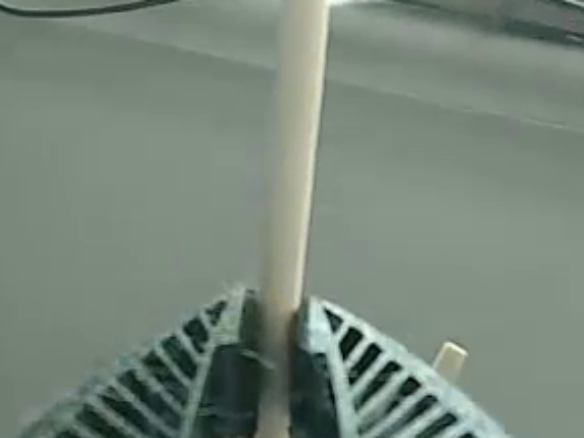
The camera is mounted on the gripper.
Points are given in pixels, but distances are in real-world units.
Input: How far are the spot at [441, 151] and the spot at [45, 284] from each other?
Output: 20.6 centimeters
Input: Work out how far the spot at [45, 284] is from the camera's viewpoint.
Output: 44.6 centimeters
Input: From where this photo was taken, how far away is the spot at [426, 19]?
Output: 32.0 centimeters
Input: what's the real distance the spot at [167, 88] to the spot at [248, 270]
Output: 8.6 centimeters
Input: Distance of the spot at [167, 88] from the lens?
Output: 38.8 centimeters
Input: Please determine how far apart the spot at [503, 329] and the spot at [426, 19] are.
Output: 13.0 centimeters
Input: What distance is the spot at [503, 329] from the camera at?
Output: 36.7 centimeters
